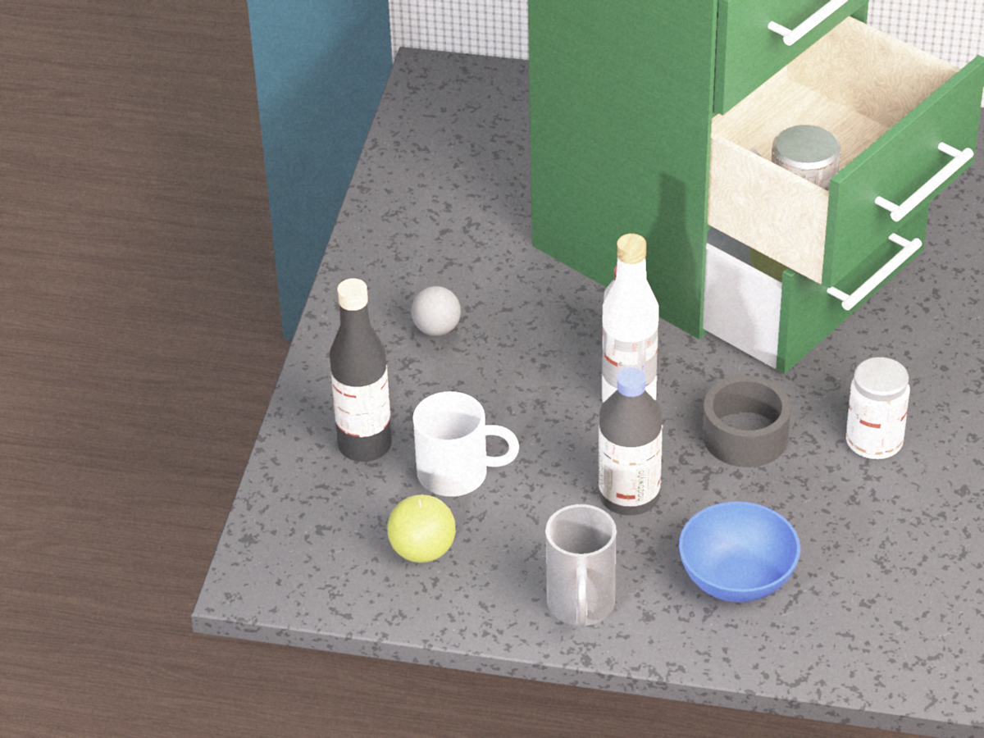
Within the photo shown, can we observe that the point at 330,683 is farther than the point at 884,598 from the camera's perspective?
Yes

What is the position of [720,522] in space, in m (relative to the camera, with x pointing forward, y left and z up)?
(2.809, -0.241, -0.162)

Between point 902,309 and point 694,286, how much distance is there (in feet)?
0.852

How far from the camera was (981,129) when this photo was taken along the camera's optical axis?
3311 millimetres

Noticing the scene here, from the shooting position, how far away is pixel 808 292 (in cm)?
294.5

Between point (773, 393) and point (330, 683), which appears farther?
point (330, 683)

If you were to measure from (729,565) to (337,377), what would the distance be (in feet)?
1.517

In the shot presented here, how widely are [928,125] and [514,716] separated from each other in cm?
121.5

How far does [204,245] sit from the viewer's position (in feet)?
14.580

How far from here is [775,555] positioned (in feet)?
9.167

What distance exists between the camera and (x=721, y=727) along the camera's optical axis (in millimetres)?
3693

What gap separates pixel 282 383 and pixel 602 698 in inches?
36.72

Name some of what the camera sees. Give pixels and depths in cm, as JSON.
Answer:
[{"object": "ball", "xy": [435, 311], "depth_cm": 302.7}, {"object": "mug", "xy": [580, 564], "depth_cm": 268.3}]

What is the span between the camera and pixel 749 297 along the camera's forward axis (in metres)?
2.965

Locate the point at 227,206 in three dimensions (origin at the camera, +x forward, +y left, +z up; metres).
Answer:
(4.515, 0.449, 0.276)

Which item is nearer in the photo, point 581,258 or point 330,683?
point 581,258

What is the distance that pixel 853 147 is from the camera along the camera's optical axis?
3.029m

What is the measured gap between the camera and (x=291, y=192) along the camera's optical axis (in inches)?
159.31
